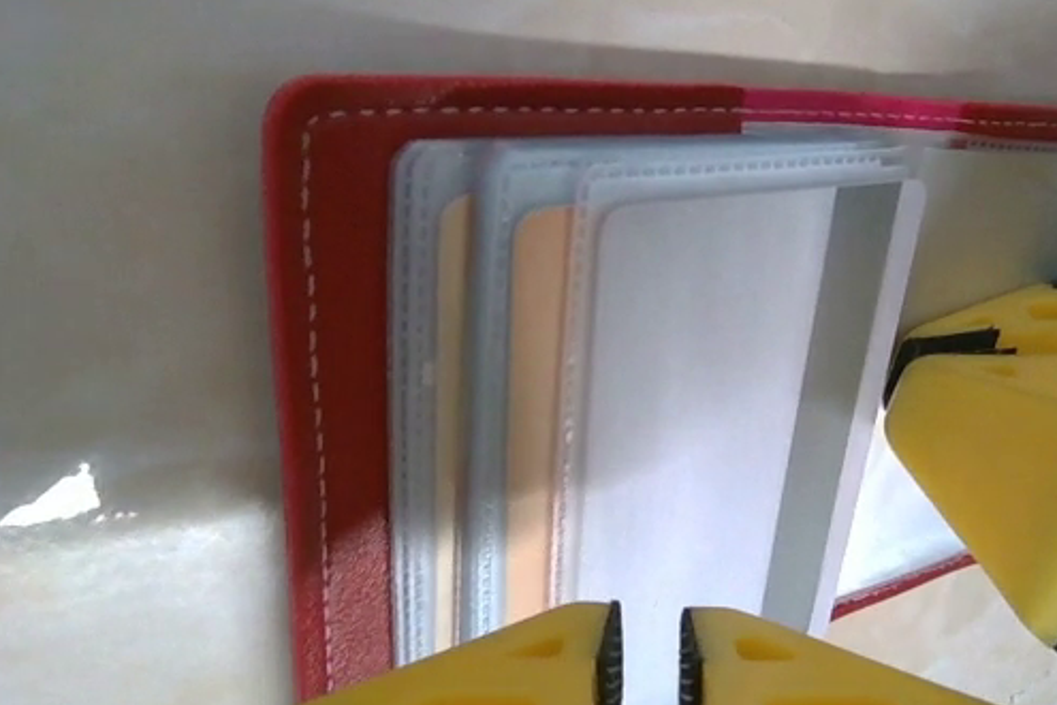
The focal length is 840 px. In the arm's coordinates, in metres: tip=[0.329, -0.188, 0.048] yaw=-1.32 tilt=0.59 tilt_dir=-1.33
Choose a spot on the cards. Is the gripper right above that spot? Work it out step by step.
Cards: pixel (703, 398)
Spot straight below the gripper: (544, 518)
Offset right in the picture ≈ 0.026 m
Offset up in the picture ≈ 0.010 m
Picture right, in the arm's axes = (cos(yaw), sin(yaw)) = (cos(-1.32), sin(-1.32)) = (0.248, -0.969)
Picture up, in the arm's axes = (-sin(yaw), cos(yaw)) = (0.969, 0.248)
Move = offset right × picture right + offset up × picture up = 0.026 × (0.248, -0.969) + 0.010 × (0.969, 0.248) = (0.016, -0.023) m
Target = tip + move = (0.329, -0.188) + (0.016, -0.023) = (0.345, -0.211) m
Distance to move = √(0.016² + (-0.023)²) = 0.028 m
Lined up (within 0.02 m)? 0.028 ≥ 0.02, so no
